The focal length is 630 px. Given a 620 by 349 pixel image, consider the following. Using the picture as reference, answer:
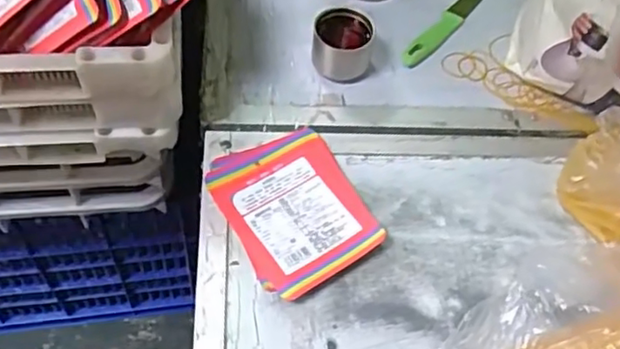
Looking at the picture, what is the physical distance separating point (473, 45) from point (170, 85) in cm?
34.5

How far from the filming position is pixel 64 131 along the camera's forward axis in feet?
1.946

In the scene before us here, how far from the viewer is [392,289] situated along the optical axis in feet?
1.812

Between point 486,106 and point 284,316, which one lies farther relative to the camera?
point 486,106

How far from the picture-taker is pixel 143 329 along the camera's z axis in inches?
44.83

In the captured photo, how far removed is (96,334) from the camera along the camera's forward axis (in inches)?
44.65

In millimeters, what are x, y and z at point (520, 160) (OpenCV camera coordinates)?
(209, -13, 637)

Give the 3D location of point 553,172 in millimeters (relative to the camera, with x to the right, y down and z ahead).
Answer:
(240, -1, 631)

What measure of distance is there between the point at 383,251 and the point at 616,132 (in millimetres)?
264

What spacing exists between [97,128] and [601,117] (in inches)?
19.51

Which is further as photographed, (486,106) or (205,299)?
(486,106)

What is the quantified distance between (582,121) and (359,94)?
22.9cm

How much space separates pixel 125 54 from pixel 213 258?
18.9 cm

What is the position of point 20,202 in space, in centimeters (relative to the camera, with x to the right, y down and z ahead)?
(-34.3, 3.3, 73.7)

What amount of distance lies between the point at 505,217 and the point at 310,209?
18.7 centimetres

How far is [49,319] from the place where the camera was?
1.098 metres

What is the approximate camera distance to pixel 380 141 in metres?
0.639

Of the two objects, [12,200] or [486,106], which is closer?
[486,106]

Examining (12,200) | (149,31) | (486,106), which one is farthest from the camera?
(12,200)

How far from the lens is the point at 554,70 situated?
64.0 centimetres

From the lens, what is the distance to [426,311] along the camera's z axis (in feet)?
1.789

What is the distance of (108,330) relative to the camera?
1.140 m

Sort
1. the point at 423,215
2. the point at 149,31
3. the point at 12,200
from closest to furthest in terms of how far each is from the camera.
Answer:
the point at 149,31
the point at 423,215
the point at 12,200
